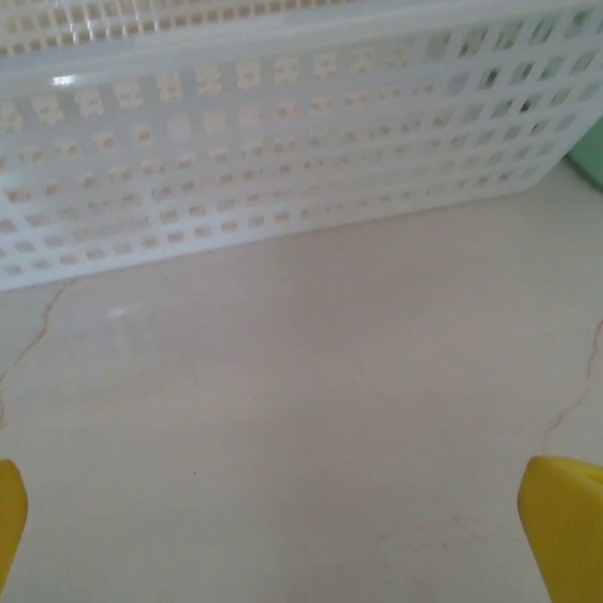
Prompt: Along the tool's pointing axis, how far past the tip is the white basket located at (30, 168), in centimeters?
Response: 7 centimeters

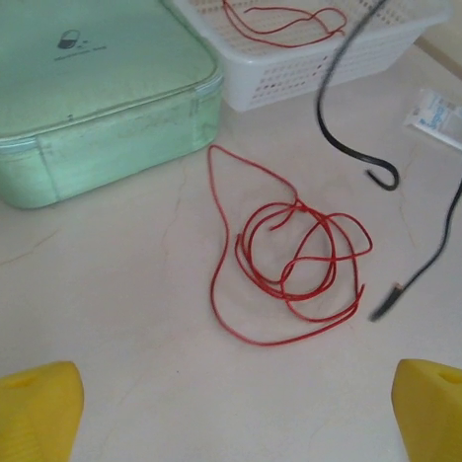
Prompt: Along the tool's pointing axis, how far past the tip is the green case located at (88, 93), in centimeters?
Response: 30 centimeters

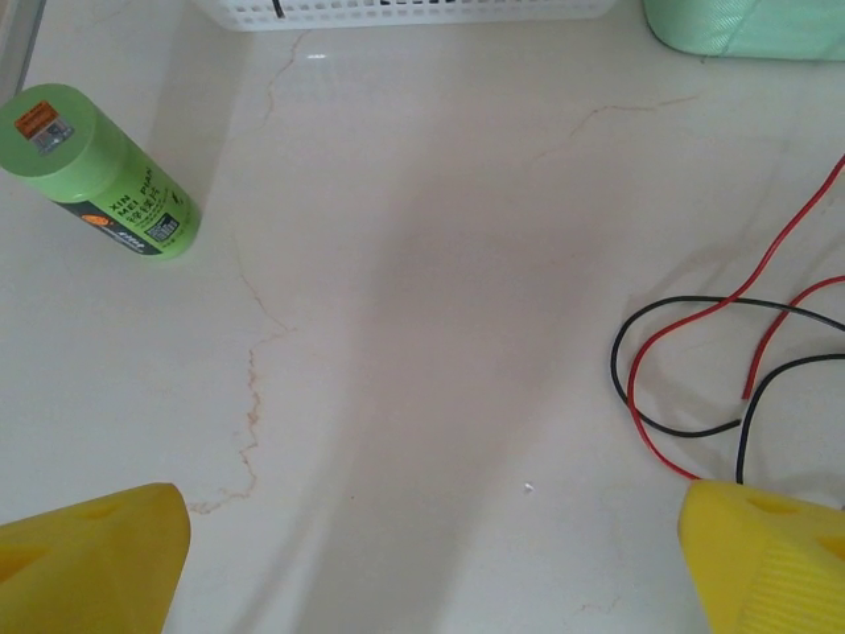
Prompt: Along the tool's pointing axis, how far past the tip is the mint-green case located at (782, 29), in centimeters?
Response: 30 centimeters

